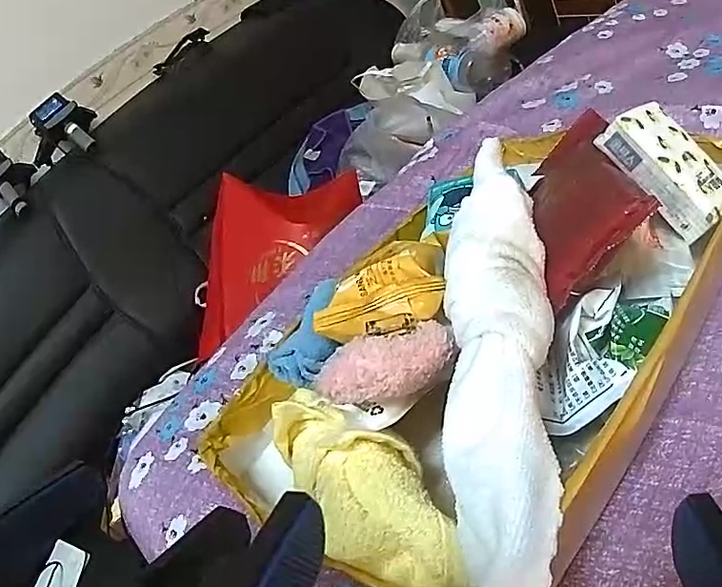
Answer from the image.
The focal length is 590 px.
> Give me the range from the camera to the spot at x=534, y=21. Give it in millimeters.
1394
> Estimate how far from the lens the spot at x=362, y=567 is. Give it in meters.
0.193
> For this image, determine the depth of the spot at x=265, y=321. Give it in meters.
0.409
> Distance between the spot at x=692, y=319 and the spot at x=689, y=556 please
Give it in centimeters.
15.5
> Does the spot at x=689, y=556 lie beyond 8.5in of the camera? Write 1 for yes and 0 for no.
0
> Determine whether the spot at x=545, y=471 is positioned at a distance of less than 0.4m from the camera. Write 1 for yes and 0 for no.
1
